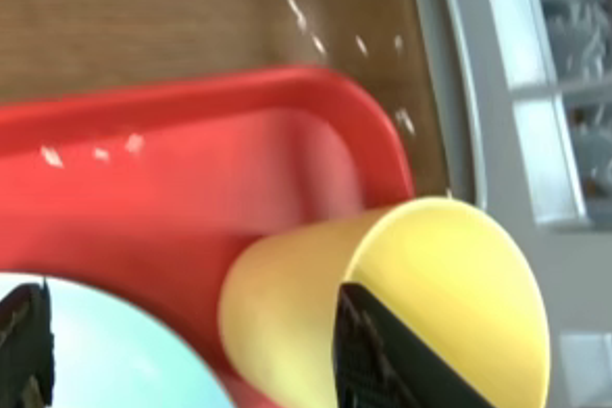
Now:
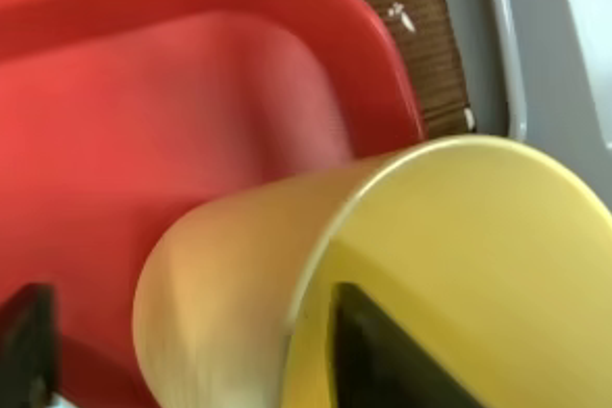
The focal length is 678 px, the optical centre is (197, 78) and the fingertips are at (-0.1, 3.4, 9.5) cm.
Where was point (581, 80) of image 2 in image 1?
[522, 176]
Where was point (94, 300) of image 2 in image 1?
[194, 293]
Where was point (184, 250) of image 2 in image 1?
[253, 266]
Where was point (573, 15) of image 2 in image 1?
[518, 133]
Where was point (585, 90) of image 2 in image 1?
[525, 183]
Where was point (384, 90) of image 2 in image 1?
[391, 170]
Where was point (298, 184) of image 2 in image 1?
[328, 226]
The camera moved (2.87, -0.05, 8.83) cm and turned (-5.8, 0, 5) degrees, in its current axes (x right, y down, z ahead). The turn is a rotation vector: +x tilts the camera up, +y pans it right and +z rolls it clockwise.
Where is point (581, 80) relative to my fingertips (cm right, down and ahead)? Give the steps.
Match in image 1: (522, 176)
Lens distortion: small
Without the rotation = (522, 176) rotated by (5.8, 0, -5) degrees = (524, 78)
Disparity in x = 524 - 581 = -57 px
Pixels from centre = 524 - 197 = 327 px
Depth = (focal length * move right - pixels from centre * move ahead) / disparity = (678 * 2.87 - 327 * 8.83) / (-57) = (1945.86 - 2887.41) / (-57) = -941.55 / (-57) = 16.5 cm
Right of the camera ~ 9.5 cm
Down from the camera ~ 0.0 cm
From the fingertips = (right, down, depth) - fingertips = (9.5, 0.0, 16.5) - (-0.1, 3.4, 9.5) = (9.6, -3.4, 7.0) cm
Between the fingers? no
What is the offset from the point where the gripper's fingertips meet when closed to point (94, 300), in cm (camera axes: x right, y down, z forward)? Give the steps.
Match in image 1: (194, 293)
Lens distortion: small
Without the rotation = (194, 293) rotated by (5.8, 0, -5) degrees = (209, 219)
Disparity in x = 209 - 94 = 115 px
Pixels from centre = 209 - 197 = 12 px
Depth = (focal length * move right - pixels from centre * move ahead) / disparity = (678 * 2.87 - 12 * 8.83) / 115 = (1945.86 - 105.96) / 115 = 1839.9 / 115 = 16.0 cm
Right of the camera = (x - centre x) * depth / focal length = (94 - 197) * 16.0 / 678 = -2.4 cm
Down from the camera = (y - centre y) * depth / focal length = (300 - 78) * 16.0 / 678 = 5.2 cm
From the fingertips = (right, down, depth) - fingertips = (-2.4, 5.2, 16.0) - (-0.1, 3.4, 9.5) = (-2.3, 1.8, 6.5) cm
Between the fingers? no
